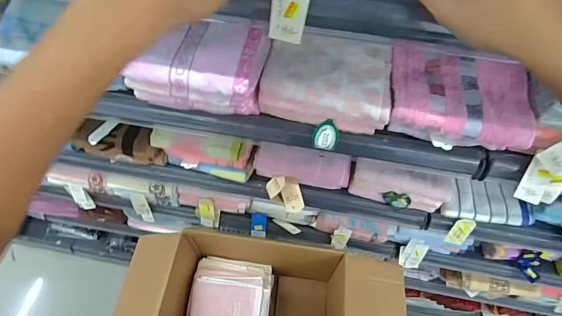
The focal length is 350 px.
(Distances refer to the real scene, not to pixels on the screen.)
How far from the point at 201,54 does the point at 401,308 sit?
70.8 cm

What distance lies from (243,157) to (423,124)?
363 millimetres

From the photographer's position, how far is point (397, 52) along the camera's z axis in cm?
54.3

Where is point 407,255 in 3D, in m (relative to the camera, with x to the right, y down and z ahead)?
(0.337, 0.260, 0.941)

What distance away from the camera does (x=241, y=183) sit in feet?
2.511

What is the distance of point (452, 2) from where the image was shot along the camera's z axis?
0.283 metres

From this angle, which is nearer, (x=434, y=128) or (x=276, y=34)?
(x=276, y=34)

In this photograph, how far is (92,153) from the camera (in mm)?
792

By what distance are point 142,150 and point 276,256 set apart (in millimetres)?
479

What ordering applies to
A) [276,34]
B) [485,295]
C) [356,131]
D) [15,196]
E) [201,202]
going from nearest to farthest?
[15,196] < [276,34] < [356,131] < [201,202] < [485,295]

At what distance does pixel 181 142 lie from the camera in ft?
2.404

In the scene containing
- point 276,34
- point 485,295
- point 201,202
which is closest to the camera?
point 276,34

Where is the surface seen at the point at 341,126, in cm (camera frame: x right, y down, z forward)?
(9.3, -4.8, 54.0)

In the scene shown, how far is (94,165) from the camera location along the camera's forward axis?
2.810 feet

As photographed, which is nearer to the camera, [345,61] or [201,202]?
[345,61]

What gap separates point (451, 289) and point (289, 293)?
56.1cm

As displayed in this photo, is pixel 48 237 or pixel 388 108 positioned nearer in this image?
pixel 388 108

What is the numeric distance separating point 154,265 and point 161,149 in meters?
0.279

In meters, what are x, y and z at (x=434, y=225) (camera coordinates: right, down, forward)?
(0.330, 0.145, 0.758)

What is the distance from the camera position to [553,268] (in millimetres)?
927

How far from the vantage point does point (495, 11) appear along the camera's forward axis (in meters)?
0.260

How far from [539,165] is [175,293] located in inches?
31.12

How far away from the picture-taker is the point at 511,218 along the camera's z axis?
0.730 m
